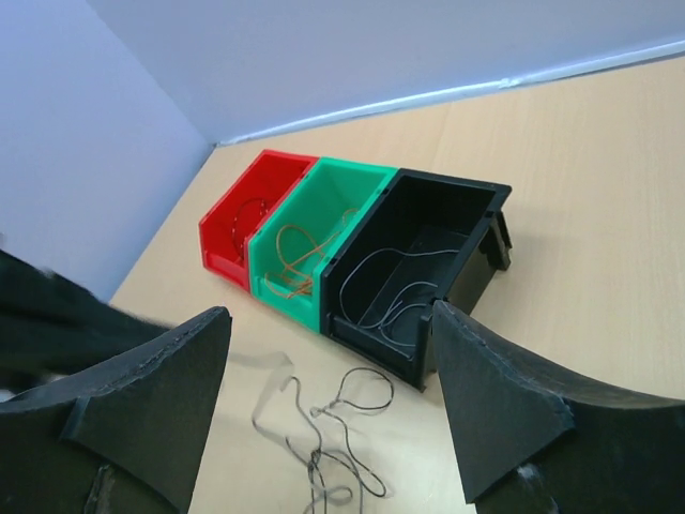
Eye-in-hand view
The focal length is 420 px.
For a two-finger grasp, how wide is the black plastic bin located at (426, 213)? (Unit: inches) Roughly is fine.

5 in.

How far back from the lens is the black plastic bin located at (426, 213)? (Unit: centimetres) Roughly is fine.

45 cm.

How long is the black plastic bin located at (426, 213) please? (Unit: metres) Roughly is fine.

0.18 m.

